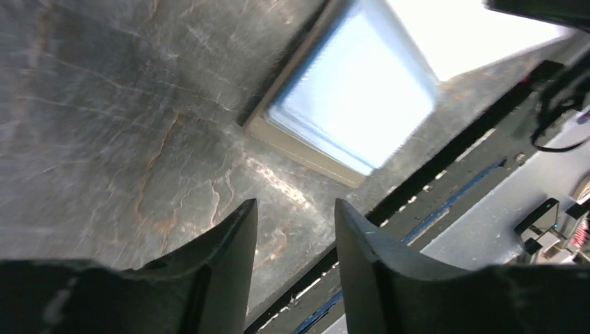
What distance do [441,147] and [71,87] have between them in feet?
0.786

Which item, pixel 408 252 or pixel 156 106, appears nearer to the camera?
pixel 408 252

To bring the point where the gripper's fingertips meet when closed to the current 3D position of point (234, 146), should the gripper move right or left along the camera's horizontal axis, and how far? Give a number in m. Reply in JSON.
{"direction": "left", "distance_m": 0.031}

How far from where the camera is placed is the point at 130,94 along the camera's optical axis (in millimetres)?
115

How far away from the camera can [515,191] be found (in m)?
0.395

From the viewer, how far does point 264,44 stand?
0.416 feet

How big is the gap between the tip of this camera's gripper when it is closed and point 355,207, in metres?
0.102

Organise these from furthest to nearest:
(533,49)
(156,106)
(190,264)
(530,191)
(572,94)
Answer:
(530,191), (572,94), (533,49), (156,106), (190,264)

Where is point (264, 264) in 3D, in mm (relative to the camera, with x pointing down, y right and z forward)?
(73, -27, 229)

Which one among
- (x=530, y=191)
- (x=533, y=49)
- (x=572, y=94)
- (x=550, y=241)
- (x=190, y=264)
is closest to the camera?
(x=190, y=264)

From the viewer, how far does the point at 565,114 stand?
0.964 ft

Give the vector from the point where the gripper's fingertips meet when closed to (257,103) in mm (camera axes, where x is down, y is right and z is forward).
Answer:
(-49, -18, -7)

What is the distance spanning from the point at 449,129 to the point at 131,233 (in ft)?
0.745

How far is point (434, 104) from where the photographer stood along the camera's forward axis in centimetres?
18.9

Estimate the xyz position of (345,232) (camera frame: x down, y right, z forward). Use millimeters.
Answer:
(26, 19, 124)

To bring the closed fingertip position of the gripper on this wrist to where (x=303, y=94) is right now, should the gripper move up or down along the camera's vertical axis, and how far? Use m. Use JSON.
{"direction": "up", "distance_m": 0.052}

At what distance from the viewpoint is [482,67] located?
204 millimetres

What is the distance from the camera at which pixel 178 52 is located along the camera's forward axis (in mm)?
113

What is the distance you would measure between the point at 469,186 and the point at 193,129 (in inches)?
11.27

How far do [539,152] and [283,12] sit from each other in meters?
0.369

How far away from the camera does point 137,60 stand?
0.109 m

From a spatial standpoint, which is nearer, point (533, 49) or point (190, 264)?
point (190, 264)

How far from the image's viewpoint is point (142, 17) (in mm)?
102

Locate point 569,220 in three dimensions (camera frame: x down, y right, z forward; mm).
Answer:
(111, 570, 632)

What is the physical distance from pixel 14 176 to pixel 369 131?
0.538ft

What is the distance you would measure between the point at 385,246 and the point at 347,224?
2.9 centimetres

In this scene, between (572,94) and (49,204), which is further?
(572,94)
